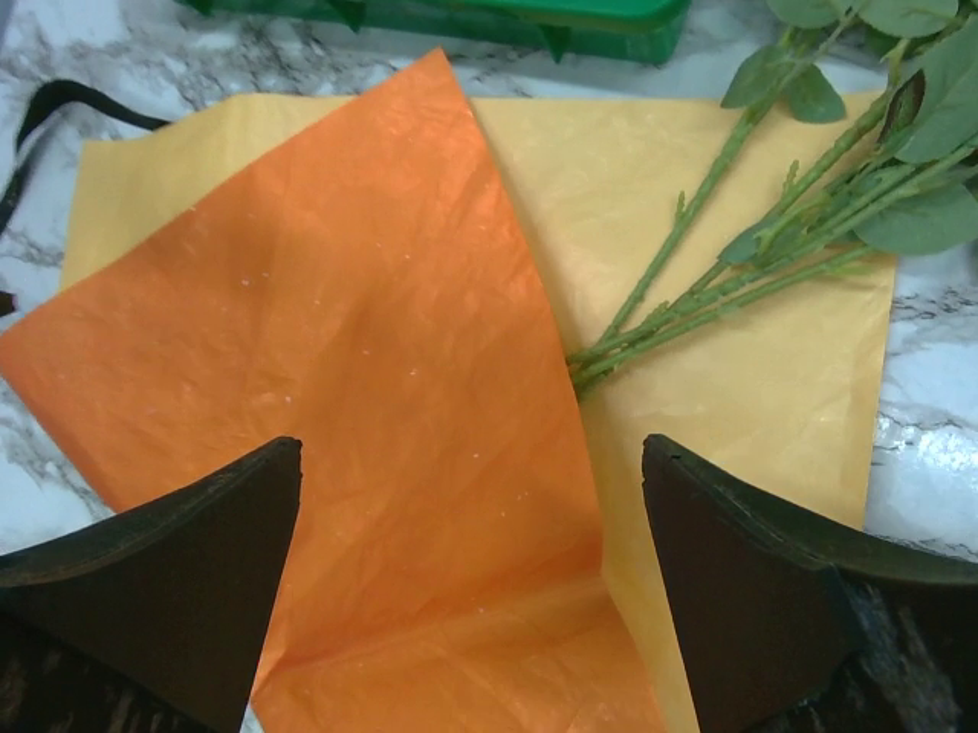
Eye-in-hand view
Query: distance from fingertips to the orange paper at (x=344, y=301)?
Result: Approximately 174mm.
